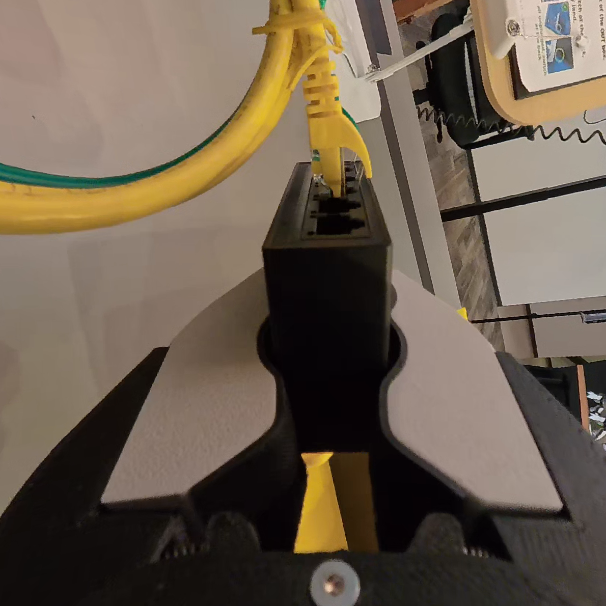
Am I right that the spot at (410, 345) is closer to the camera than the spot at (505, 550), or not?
nope
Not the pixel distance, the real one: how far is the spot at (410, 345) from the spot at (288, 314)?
1.2 in
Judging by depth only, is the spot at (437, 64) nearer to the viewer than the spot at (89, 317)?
nope
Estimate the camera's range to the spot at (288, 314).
3.2 in
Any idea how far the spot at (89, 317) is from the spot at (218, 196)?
4.7 in
